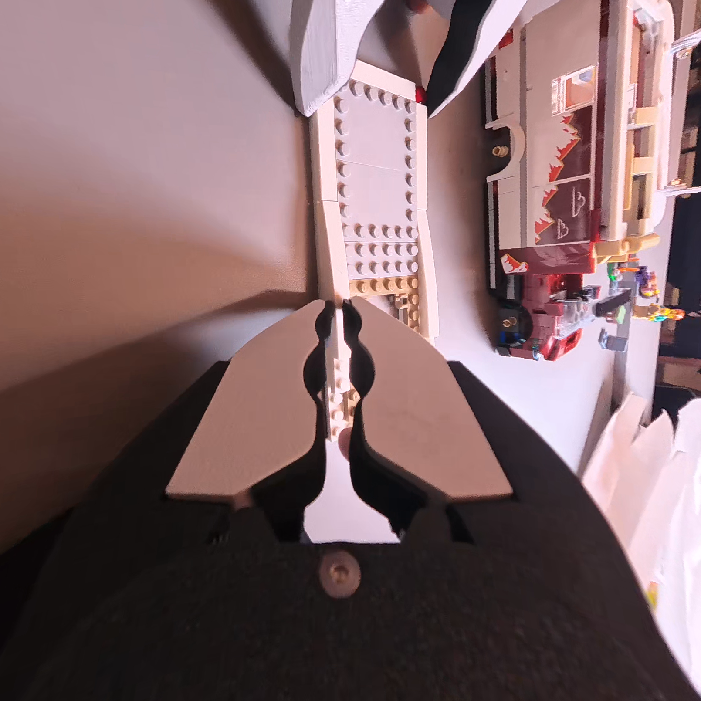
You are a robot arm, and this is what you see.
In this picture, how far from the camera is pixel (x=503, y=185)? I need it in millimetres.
Roughly 200 mm from the viewpoint.
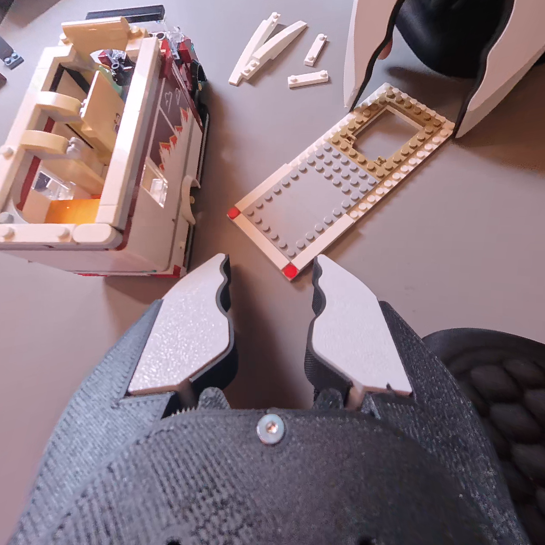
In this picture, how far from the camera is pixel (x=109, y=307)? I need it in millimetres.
Roughly 152 mm from the viewpoint.
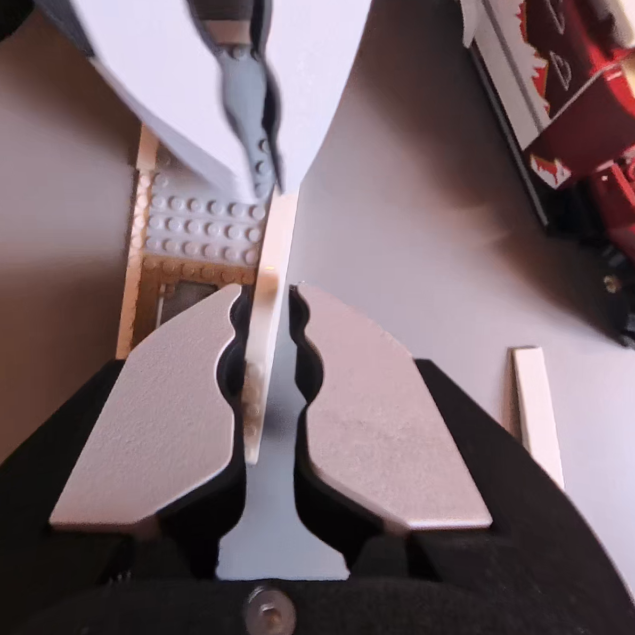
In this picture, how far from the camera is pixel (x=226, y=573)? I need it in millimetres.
Roughly 167 mm from the viewpoint.
